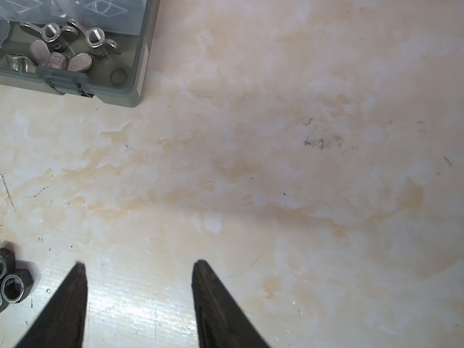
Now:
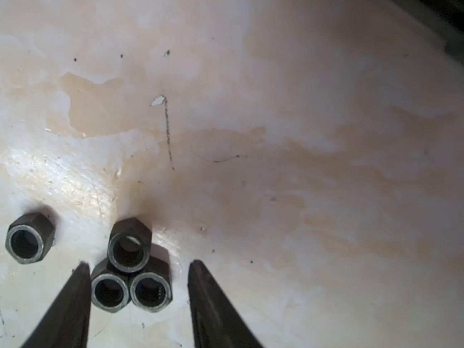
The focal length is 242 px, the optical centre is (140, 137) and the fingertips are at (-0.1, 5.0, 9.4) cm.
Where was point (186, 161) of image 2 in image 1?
[20, 202]
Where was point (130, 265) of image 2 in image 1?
out of view
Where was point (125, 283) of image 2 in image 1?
out of view
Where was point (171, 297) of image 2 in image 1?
[24, 286]
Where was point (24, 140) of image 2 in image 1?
out of view
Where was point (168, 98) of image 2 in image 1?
[3, 174]
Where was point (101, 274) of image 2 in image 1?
out of view
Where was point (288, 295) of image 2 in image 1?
[98, 258]
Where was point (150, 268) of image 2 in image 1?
[9, 272]
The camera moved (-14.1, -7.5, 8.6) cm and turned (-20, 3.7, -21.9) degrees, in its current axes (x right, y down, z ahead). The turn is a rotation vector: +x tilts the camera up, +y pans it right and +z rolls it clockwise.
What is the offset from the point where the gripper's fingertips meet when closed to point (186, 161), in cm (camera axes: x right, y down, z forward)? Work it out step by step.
Same point in image 1: (20, 202)
Lens distortion: small
With the camera's turn undone = (20, 202) rotated by (20, -3.7, 21.9) degrees = (0, 65)
Disparity in x = 0 - 186 = -186 px
Pixels from centre = 0 - 140 = -140 px
Depth = (focal length * move right - pixels from centre * move ahead) / disparity = (242 * (-14.1) - (-140) * 8.6) / (-186) = (-3412.2 - (-1204)) / (-186) = -2208.2 / (-186) = 11.9 cm
Right of the camera = (x - centre x) * depth / focal length = (186 - 140) * 11.9 / 242 = 2.3 cm
Down from the camera = (y - centre y) * depth / focal length = (161 - 137) * 11.9 / 242 = 1.2 cm
From the fingertips = (right, down, depth) - fingertips = (2.3, 1.2, 11.9) - (-0.1, 5.0, 9.4) = (2.4, -3.8, 2.5) cm
If I closed now, would that point be between the fingertips? no
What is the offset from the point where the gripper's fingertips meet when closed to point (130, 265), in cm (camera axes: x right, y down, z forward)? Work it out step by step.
Same point in image 1: out of view, so can't triangulate
Depth: about 11.7 cm
Right of the camera: about -0.4 cm
Down from the camera: about 5.8 cm
From the fingertips = (right, down, depth) - fingertips = (-0.4, 5.8, 11.7) - (-0.1, 5.0, 9.4) = (-0.3, 0.8, 2.3) cm
If I closed now, would that point be between the fingertips? no
